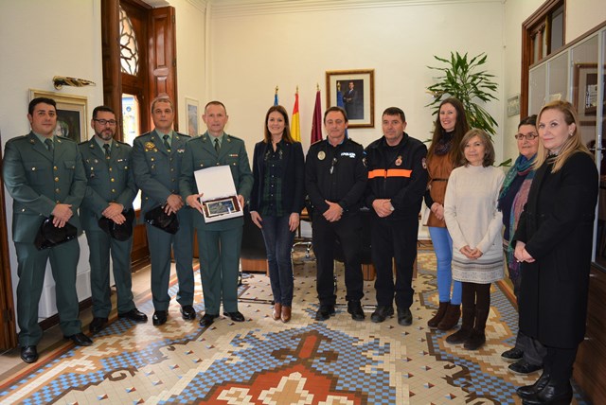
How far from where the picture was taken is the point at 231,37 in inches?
265

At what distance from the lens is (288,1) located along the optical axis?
6512 mm

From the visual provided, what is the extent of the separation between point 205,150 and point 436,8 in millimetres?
4296

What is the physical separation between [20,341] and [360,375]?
212 cm

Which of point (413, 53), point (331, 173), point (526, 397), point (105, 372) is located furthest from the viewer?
point (413, 53)

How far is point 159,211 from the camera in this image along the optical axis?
336 centimetres

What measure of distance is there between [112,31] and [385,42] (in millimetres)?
3593

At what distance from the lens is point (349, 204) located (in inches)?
130

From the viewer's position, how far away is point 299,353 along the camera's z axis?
296 centimetres

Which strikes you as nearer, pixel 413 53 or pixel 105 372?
pixel 105 372

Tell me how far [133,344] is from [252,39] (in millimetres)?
4821

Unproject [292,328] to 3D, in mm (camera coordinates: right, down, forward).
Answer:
(-78, 902, 3389)

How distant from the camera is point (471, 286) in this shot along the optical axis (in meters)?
3.04

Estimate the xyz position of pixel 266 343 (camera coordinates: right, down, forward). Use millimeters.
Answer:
(-241, 931, 3143)

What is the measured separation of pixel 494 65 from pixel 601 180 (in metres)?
4.05

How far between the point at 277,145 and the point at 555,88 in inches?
74.6

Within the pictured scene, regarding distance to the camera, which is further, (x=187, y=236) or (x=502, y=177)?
(x=187, y=236)

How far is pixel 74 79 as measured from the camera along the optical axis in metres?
3.60

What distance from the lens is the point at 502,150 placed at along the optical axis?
19.9 feet

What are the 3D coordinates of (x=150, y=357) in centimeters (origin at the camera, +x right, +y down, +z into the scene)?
(-95, 96, 295)

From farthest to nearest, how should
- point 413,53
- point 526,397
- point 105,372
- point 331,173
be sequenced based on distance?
point 413,53
point 331,173
point 105,372
point 526,397

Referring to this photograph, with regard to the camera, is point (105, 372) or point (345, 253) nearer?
point (105, 372)

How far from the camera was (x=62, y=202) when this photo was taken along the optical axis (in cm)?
305
